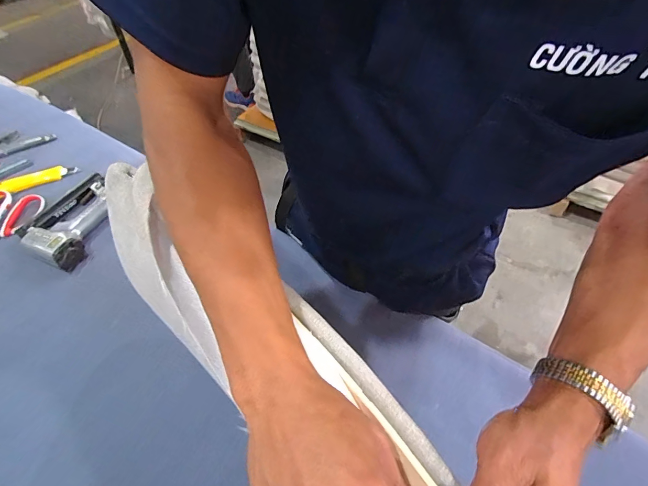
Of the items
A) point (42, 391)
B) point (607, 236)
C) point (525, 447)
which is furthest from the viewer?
point (42, 391)

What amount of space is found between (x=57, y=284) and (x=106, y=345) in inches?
5.83

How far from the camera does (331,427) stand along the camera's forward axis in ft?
0.683

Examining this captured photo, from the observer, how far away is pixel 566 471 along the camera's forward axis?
0.241 meters

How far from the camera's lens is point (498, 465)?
229 mm

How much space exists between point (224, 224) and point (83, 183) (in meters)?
0.568

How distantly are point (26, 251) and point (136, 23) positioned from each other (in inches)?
19.09

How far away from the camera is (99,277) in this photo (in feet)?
1.746

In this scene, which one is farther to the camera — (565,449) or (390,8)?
(565,449)

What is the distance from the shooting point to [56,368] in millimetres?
441

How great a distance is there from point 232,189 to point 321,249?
0.243 metres

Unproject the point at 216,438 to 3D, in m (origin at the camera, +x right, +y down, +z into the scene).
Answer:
(-0.126, 0.225, 0.408)

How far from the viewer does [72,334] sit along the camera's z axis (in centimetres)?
47.1

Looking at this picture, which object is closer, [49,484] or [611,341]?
[611,341]

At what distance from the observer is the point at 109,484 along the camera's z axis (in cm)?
36.5

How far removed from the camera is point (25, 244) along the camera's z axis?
52.8 centimetres

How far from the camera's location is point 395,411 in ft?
0.846

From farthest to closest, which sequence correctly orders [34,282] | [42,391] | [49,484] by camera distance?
[34,282], [42,391], [49,484]

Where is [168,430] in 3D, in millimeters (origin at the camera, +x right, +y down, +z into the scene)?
(-183, 219, 408)

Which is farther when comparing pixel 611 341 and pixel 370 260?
pixel 370 260

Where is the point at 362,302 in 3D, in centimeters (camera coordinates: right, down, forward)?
(5.2, 8.6, 52.6)

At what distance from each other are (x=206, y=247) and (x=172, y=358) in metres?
0.281

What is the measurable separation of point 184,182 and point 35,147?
2.479ft
